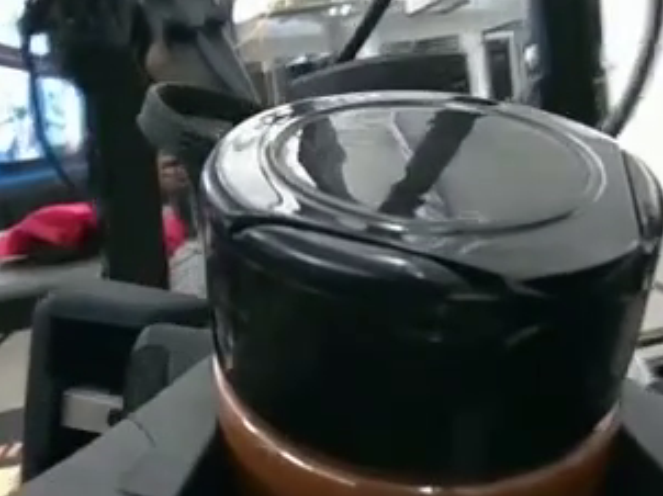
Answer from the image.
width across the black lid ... 43 millimetres
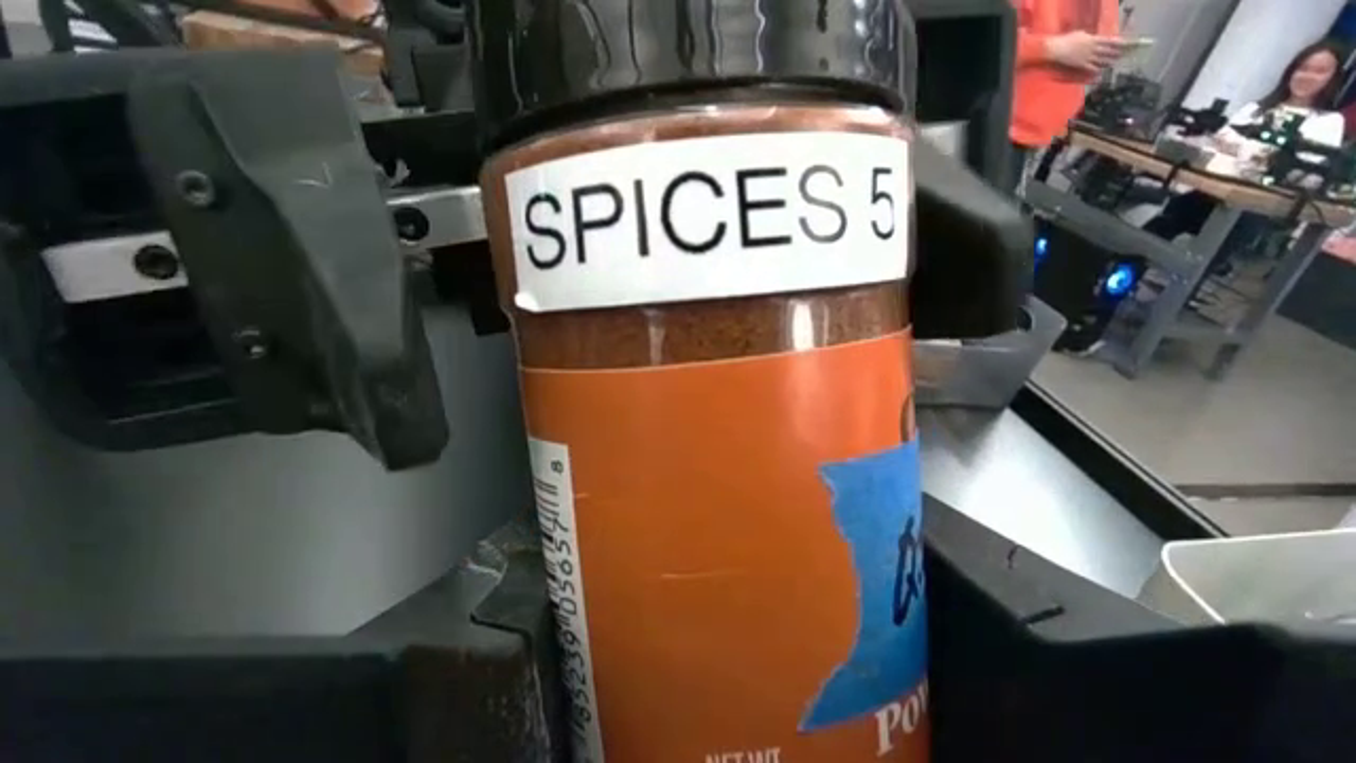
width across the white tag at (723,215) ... 12 millimetres
